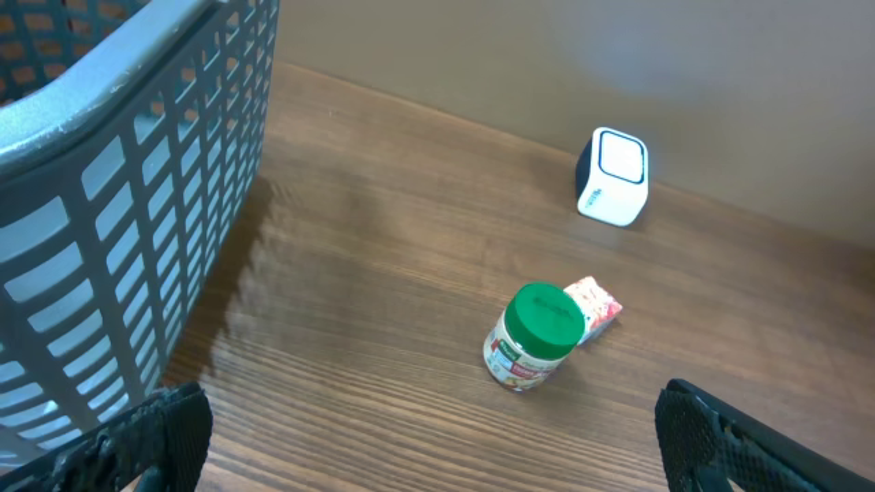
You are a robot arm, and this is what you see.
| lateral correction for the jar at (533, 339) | Right. |
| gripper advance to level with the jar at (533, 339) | 222 millimetres. |
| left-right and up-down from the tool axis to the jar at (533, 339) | 78 millimetres right / 156 millimetres down. |
